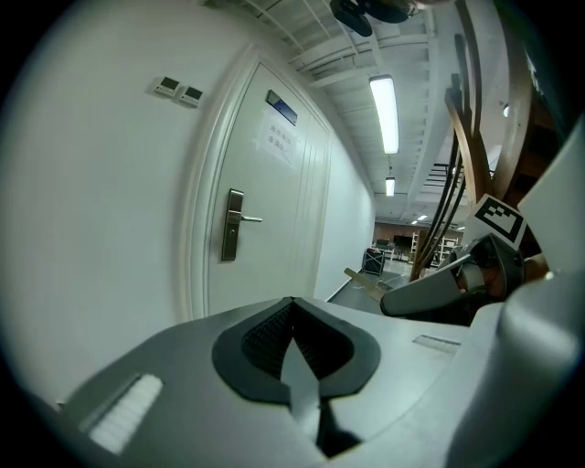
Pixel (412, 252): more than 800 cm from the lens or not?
No

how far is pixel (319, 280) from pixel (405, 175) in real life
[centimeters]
About 323.0 cm

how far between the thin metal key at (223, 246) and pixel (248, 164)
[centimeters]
No thin metal key in view, so I can't say.

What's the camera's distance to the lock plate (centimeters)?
About 59.5 cm

